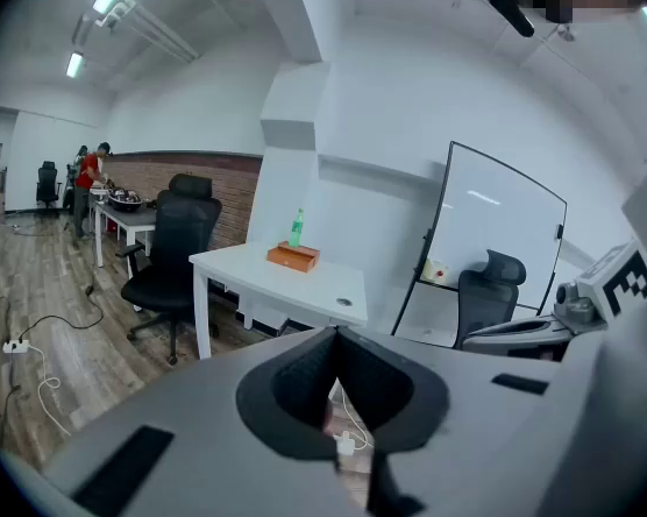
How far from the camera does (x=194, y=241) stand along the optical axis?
1.148 meters

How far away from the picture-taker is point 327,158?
1169mm

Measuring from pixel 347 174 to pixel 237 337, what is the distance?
153.7 cm

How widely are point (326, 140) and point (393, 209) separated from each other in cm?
69.7

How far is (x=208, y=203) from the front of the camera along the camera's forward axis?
1.163m

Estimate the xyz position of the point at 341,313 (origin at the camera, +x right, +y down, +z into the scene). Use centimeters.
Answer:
(6.3, 19.8, 61.4)

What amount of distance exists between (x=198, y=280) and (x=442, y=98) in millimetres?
1935

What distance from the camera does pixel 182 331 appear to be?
112.7 cm

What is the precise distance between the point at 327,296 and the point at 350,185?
89.6cm

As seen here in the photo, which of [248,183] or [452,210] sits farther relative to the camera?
[248,183]

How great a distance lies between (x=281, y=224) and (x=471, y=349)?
4.033 feet

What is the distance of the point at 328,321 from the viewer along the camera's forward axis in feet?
2.086

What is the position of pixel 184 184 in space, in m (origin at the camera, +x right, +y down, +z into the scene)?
(-1.049, -0.530, 1.056)

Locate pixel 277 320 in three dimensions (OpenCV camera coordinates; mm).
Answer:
(-373, 508, 1379)

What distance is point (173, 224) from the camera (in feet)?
3.470

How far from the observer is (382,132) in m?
0.973

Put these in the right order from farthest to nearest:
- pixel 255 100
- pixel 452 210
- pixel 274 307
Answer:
pixel 255 100 → pixel 452 210 → pixel 274 307

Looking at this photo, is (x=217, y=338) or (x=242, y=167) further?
(x=242, y=167)

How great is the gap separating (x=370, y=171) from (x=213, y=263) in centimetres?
117.2

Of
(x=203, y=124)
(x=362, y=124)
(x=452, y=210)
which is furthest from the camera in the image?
(x=203, y=124)

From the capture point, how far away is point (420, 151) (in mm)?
948

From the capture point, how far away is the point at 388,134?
3.176 feet

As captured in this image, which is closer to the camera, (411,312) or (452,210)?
(452,210)
